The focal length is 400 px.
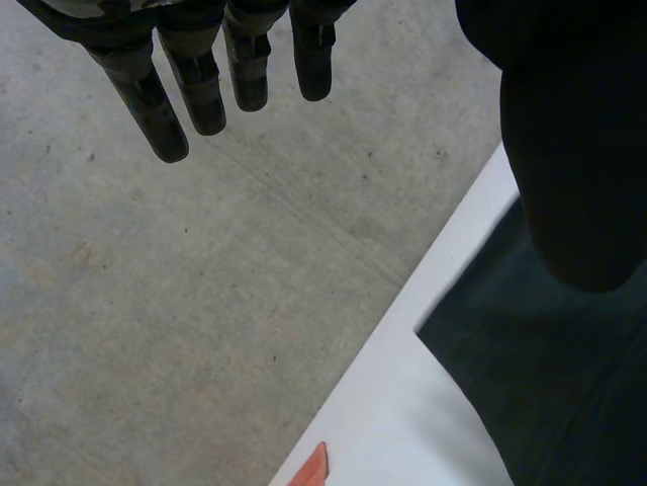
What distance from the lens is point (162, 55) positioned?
1.983ft

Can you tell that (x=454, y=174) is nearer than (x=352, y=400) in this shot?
No

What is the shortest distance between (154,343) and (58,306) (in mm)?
140

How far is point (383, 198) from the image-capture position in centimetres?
63.9

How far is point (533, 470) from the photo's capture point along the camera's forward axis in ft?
0.686

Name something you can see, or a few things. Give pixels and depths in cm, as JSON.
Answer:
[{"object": "orange towel", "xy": [316, 467], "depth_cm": 44.9}]

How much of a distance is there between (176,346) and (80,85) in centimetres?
40.9

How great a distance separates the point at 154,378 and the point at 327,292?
0.905ft

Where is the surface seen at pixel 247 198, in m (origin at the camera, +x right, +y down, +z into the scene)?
(-0.117, -0.072, 0.603)

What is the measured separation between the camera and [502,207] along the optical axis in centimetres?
47.6

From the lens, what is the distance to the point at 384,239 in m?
0.633

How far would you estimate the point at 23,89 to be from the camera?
1.860ft

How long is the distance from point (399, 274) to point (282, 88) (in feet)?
1.146

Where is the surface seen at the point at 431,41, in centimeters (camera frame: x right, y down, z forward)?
(18.4, -35.4, 68.0)

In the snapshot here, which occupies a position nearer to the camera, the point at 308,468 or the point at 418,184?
the point at 308,468

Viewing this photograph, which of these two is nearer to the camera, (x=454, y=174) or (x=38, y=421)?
(x=38, y=421)

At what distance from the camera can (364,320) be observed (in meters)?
0.615

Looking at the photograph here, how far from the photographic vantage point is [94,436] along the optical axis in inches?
21.20
